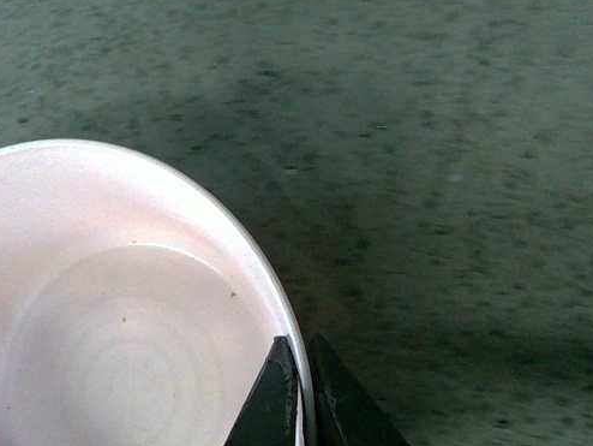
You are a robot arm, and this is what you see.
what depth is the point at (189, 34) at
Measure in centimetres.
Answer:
16.3 centimeters.
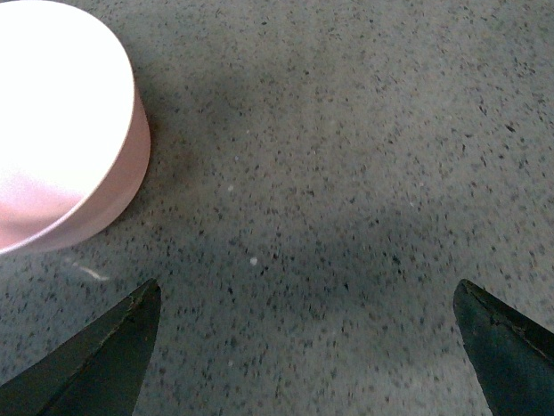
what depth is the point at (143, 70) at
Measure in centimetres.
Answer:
20.9 centimeters.
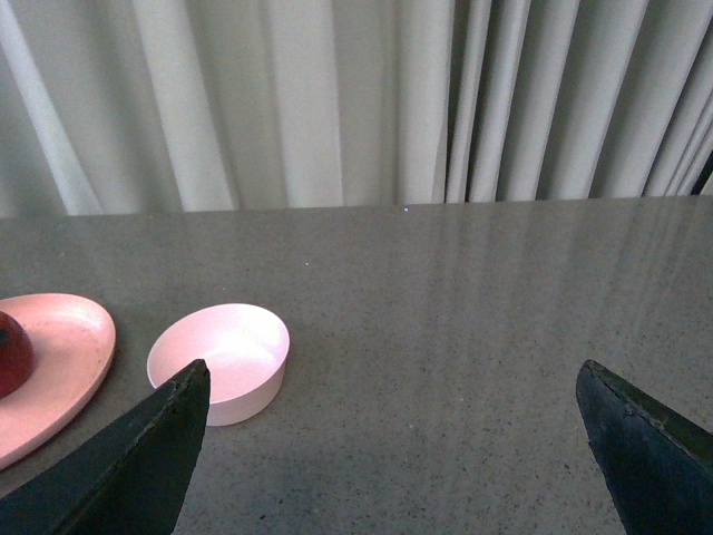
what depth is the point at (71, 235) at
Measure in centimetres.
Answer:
66.7 centimeters.
